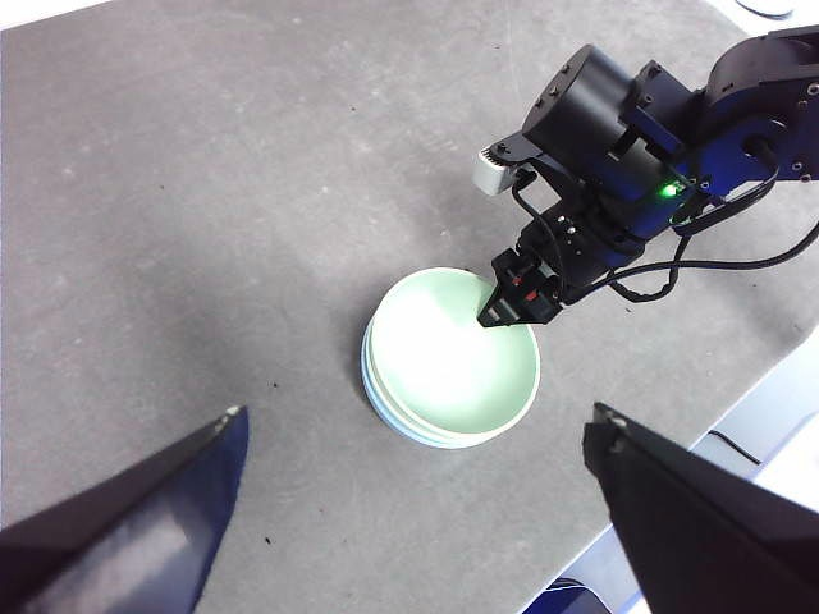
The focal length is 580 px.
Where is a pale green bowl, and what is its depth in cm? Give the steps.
Location: (462, 377)
Endpoints: (388, 291), (512, 424)
Span in pixels = √((512 − 388)² + (424 − 291)²) = 182 px
Physical span ≈ 15.1 cm
Distance from the camera = focal length × physical span ÷ span in pixels = 580 × 15.1 ÷ 182 = 48.1 cm
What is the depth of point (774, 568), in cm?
7.4
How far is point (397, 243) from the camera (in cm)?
59.4
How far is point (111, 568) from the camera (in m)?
0.082
